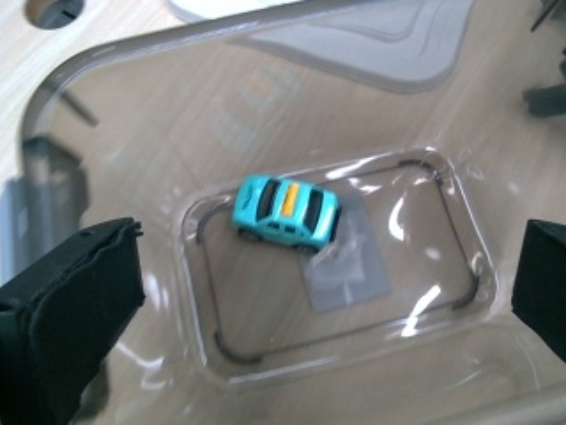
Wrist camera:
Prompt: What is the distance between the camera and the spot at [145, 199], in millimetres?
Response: About 269 millimetres.

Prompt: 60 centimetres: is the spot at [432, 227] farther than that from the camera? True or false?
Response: False.

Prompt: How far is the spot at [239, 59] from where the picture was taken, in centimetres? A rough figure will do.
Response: About 30 centimetres.

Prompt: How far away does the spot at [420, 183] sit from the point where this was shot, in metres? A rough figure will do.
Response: About 0.27 metres.

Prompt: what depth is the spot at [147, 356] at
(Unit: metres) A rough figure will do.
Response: About 0.24 metres.

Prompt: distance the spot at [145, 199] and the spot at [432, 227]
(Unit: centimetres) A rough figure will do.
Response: About 20 centimetres.

